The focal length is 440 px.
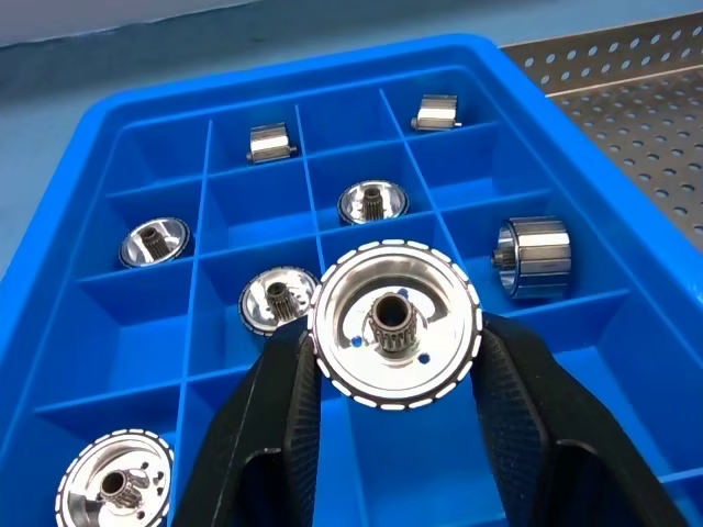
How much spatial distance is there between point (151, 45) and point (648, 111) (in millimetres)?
436

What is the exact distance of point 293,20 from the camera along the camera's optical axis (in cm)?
42.7

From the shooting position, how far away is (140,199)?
209 mm

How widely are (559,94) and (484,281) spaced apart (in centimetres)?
18.4

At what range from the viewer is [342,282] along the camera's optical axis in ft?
0.342

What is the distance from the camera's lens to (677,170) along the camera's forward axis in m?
0.240

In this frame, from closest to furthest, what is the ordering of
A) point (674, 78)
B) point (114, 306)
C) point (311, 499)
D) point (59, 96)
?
point (311, 499) → point (114, 306) → point (674, 78) → point (59, 96)

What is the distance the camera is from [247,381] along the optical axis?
7.6 centimetres

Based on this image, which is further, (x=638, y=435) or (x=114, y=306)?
(x=114, y=306)

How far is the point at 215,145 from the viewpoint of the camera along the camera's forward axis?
0.236 meters

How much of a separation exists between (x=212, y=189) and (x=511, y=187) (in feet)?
0.487

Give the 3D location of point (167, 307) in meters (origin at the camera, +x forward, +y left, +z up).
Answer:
(0.191, 0.084, -0.019)

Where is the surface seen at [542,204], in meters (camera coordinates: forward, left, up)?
(0.183, -0.080, 0.026)

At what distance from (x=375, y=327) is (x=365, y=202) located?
113 mm

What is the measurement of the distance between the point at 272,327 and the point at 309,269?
3.4 centimetres

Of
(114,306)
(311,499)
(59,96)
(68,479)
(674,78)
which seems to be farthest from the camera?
(59,96)

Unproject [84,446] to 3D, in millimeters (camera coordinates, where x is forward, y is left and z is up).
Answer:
(153, 98, -65)

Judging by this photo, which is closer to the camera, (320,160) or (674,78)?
(320,160)

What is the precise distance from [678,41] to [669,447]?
30.5cm

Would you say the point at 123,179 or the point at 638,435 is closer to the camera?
the point at 638,435

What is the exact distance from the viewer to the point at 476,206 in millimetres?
181

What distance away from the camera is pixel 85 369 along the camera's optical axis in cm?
16.4

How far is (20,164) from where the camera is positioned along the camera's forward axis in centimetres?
30.6
